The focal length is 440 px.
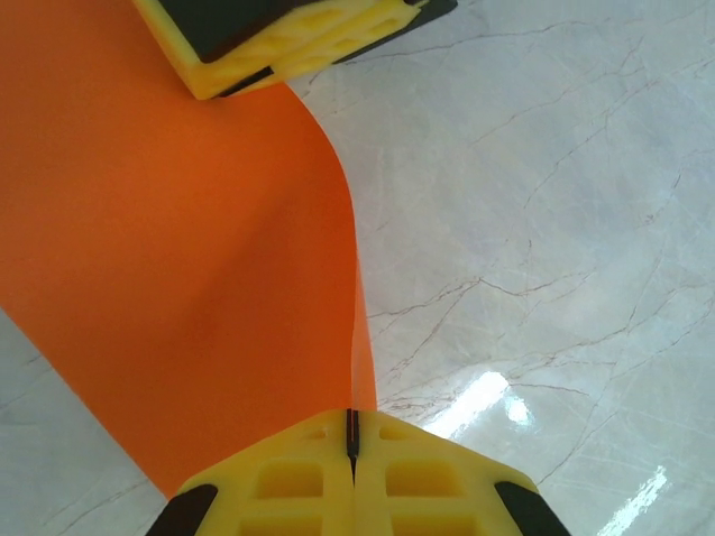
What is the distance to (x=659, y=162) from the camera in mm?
175

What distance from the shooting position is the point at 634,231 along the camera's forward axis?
6.64 inches

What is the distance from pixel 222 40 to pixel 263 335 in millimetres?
76

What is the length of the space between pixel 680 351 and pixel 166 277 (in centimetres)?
18.6

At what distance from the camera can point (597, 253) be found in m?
0.163

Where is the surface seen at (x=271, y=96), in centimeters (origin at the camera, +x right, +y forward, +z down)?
(-2.6, 13.3, -5.2)

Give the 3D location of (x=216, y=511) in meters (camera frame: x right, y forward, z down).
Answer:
(-0.018, 0.056, 0.031)

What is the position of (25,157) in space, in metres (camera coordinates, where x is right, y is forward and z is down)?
(-0.086, 0.111, -0.029)

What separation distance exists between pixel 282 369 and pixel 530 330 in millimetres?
86

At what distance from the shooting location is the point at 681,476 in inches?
6.51

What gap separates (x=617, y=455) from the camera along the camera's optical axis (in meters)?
0.158

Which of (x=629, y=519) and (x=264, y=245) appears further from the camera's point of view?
(x=629, y=519)

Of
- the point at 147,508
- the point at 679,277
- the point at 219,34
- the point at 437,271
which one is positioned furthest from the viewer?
the point at 679,277

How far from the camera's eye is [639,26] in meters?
0.178

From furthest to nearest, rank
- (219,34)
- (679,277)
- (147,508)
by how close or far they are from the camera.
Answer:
(679,277), (147,508), (219,34)

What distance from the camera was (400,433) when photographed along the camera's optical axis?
0.078 meters

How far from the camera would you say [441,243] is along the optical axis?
0.481 feet

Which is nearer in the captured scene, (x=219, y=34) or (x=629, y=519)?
(x=219, y=34)

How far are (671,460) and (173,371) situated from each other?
0.179 m

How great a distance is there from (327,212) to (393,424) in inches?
2.86

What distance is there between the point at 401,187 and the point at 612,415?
112 mm

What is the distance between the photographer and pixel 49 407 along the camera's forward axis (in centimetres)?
11.3
